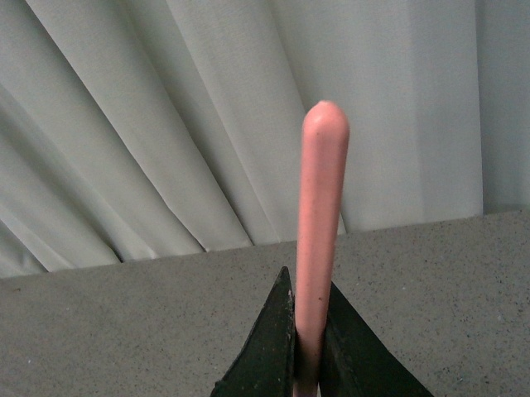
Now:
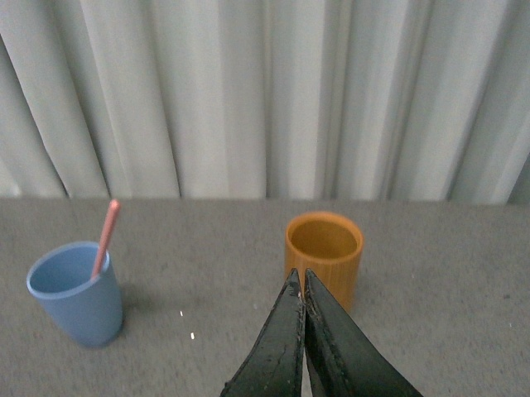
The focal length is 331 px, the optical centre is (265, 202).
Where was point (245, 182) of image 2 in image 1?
[450, 198]
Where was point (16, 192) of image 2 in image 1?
[152, 254]
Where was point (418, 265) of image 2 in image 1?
out of view
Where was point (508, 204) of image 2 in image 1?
out of view
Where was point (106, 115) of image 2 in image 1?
[230, 149]
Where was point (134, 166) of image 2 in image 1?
[279, 207]
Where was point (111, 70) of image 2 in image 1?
[226, 87]
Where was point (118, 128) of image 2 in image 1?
[251, 164]
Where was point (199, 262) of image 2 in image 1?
[432, 368]
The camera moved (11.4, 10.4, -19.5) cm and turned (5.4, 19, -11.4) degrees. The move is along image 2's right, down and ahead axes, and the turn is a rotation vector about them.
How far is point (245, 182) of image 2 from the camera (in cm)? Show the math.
Match in image 1: (450, 198)
Lens distortion: small
With the camera's turn undone = (450, 198) rotated by (-5.4, -19, 11.4) degrees = (321, 251)
Parallax in x = 321 - 245 = 76 px
Pixels from centre = 321 - 265 = 56 px
Depth = (focal length · move right - pixels from centre · move ahead) / parallax = (331 · 11.4 - 56 · (-19.5)) / 76 = (3773.4 - (-1092)) / 76 = 4865.4 / 76 = 64.0 cm
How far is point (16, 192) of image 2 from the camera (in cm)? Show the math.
Match in image 1: (152, 254)
Lens distortion: small
With the camera's turn undone = (152, 254) rotated by (-5.4, -19, 11.4) degrees = (-10, 259)
Parallax in y = 259 - 192 = 67 px
Pixels from centre = 259 - 202 = 57 px
Depth = (focal length · move down - pixels from centre · move ahead) / parallax = (331 · 10.4 - 57 · (-19.5)) / 67 = (3442.4 - (-1111.5)) / 67 = 4553.9 / 67 = 68.0 cm
